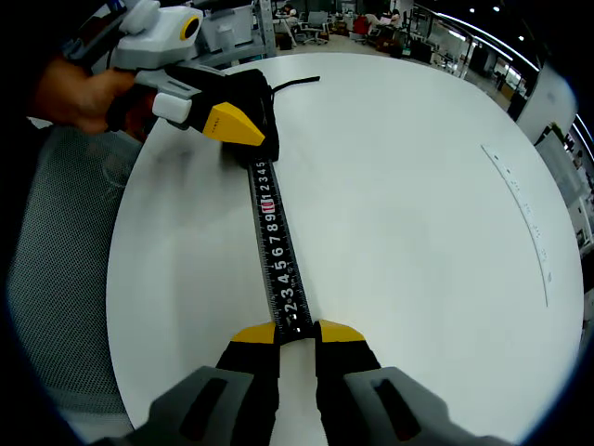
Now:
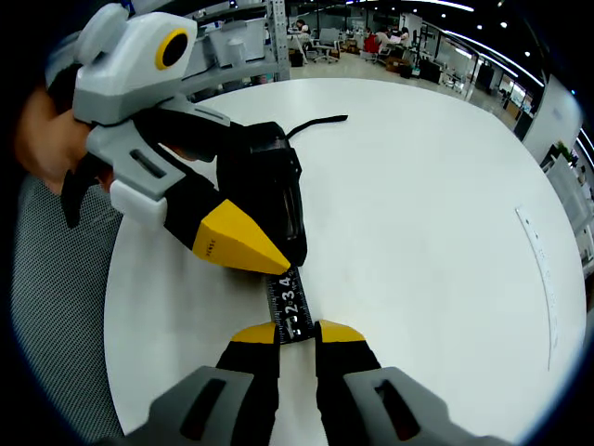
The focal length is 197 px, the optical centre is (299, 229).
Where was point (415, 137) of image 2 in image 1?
[379, 89]
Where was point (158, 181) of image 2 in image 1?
[186, 92]
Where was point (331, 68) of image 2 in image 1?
[320, 49]
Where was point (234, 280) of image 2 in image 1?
[229, 176]
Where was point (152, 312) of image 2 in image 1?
[160, 216]
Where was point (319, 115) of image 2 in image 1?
[300, 78]
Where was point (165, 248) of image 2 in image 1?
[175, 171]
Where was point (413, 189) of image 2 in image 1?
[372, 118]
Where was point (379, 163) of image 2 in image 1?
[343, 104]
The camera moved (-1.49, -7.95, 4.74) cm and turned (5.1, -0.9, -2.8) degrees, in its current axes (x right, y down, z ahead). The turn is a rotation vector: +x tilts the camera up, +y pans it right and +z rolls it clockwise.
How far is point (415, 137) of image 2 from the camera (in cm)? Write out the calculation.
Same point in image 1: (379, 89)
Lens distortion: too large to triangulate
Depth: about 23.4 cm
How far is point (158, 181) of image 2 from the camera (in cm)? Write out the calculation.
Same point in image 1: (186, 92)
Lens distortion: too large to triangulate
Depth: about 7.3 cm
